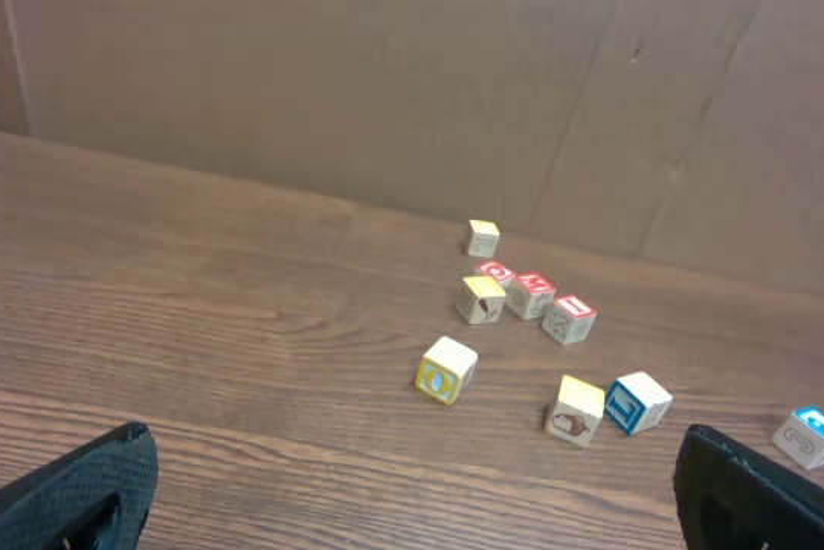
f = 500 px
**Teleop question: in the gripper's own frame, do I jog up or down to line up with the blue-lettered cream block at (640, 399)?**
Down

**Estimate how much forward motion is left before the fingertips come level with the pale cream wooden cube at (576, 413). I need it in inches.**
7.1in

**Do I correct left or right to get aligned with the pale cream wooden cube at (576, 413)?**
Right

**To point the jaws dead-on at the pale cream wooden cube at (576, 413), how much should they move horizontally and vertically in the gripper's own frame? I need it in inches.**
Right by 4.3in and down by 5.9in

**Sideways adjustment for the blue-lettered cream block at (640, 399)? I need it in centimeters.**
Right by 16.0cm

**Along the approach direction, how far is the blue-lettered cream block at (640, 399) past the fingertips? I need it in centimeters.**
19.9cm

